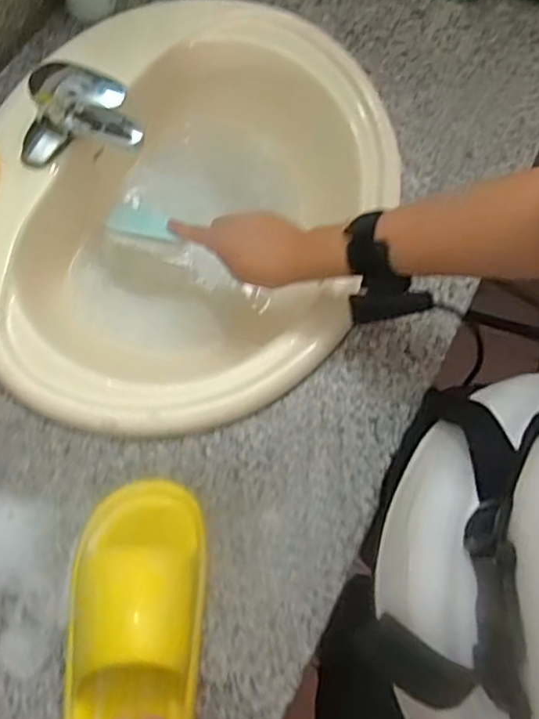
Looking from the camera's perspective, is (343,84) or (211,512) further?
(343,84)

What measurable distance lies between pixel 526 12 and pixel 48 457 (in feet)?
2.523

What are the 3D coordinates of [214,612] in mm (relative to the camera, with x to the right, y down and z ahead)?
(-52, 215, 580)

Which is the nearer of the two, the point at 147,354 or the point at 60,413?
the point at 60,413

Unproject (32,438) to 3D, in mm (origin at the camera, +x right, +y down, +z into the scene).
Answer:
(-227, 73, 584)

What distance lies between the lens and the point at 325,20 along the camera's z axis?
731mm

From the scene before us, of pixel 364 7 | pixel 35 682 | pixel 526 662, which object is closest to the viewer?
pixel 526 662

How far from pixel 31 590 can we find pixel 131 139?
43.7 cm

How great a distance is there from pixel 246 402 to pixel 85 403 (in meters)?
0.154

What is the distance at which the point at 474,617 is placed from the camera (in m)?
0.397

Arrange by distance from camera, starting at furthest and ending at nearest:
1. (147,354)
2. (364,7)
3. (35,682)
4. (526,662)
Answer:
(364,7)
(147,354)
(35,682)
(526,662)

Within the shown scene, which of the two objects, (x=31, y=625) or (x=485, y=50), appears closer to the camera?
(x=31, y=625)

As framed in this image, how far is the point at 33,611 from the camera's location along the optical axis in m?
0.557

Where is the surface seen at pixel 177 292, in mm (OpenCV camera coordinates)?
(-116, -85, 760)

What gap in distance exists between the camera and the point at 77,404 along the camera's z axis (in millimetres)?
588

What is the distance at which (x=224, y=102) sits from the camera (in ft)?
2.394

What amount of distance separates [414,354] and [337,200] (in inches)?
9.12

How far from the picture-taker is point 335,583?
1.969 ft

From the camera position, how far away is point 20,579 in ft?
1.840

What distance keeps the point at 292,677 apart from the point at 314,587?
72 mm

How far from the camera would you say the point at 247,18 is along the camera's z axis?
708mm

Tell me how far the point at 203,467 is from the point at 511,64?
23.56 inches

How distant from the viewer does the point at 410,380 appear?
0.648 m
